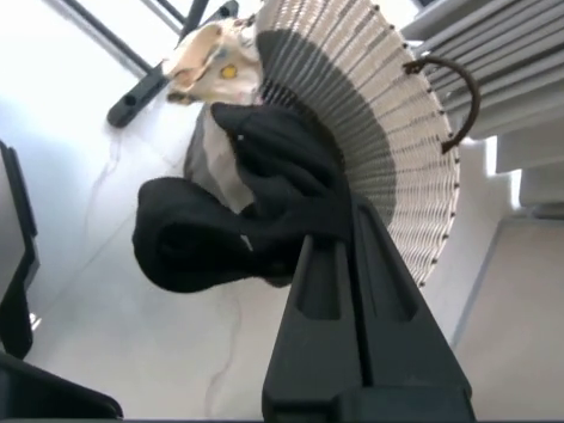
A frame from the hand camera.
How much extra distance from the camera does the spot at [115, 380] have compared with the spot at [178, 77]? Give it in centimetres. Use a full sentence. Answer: The spot at [115, 380] sits deeper in the scene than the spot at [178, 77], by 39.8 centimetres.
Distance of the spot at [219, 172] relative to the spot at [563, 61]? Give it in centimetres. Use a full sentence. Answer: As the crow flies, the spot at [563, 61] to the spot at [219, 172] is 91.0 centimetres.
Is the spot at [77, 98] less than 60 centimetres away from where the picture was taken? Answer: No.
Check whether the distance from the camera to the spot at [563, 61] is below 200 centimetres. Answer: Yes.
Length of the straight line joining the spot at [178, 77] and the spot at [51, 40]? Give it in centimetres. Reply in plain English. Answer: Straight-line distance, the spot at [178, 77] to the spot at [51, 40]: 55.1 centimetres.
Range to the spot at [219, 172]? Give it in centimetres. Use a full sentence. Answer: Relative to the camera, the spot at [219, 172] sits at a depth of 58.0 centimetres.
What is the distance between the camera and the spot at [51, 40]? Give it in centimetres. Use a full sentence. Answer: The spot at [51, 40] is at a depth of 81.1 centimetres.
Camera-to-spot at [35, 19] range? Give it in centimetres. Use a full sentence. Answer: The spot at [35, 19] is at a depth of 80.1 centimetres.
